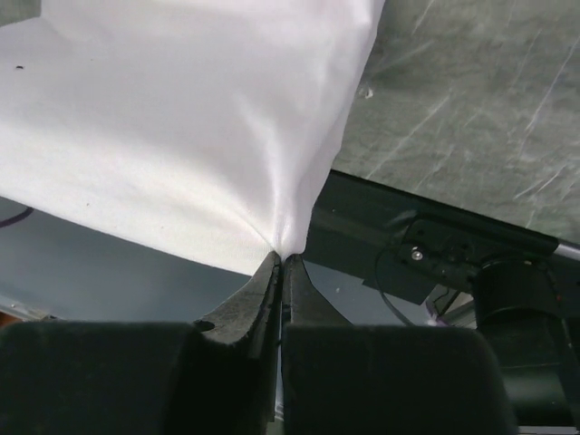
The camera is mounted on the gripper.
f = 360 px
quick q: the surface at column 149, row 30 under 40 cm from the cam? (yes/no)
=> yes
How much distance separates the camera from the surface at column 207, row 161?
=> 16.5 cm
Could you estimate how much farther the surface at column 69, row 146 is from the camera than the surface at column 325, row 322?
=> 8.8 cm
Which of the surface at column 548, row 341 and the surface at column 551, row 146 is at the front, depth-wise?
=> the surface at column 548, row 341
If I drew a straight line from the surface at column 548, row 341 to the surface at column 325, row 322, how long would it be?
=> 20.3 cm
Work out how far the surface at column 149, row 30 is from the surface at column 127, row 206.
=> 14.3 cm
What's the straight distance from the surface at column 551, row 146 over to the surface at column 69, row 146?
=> 30.4 cm
